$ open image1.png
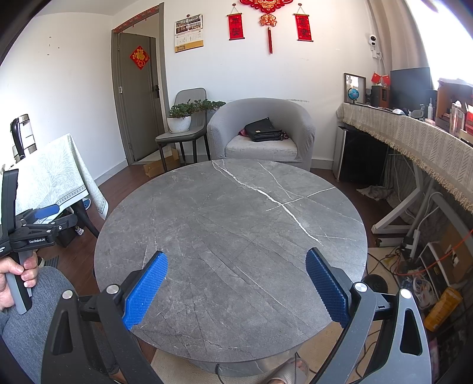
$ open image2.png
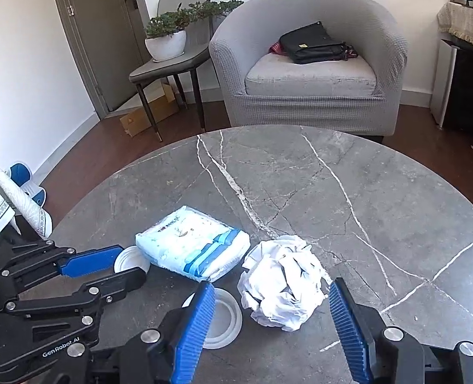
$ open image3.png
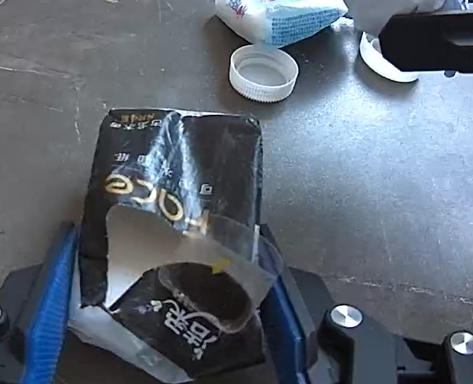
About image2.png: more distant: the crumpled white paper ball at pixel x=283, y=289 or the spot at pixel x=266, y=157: the spot at pixel x=266, y=157
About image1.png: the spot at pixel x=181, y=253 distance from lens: 23.2 cm
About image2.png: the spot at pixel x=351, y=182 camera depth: 22.2 cm
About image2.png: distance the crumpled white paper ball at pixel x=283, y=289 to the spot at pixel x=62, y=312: 13.1 cm
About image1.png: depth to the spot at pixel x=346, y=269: 18.4 cm
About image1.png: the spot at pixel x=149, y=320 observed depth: 14.5 cm
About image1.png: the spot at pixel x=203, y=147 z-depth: 187.5 cm
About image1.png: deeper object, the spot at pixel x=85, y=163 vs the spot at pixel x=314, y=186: the spot at pixel x=85, y=163
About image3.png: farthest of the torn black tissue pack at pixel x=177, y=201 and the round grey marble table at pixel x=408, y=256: the round grey marble table
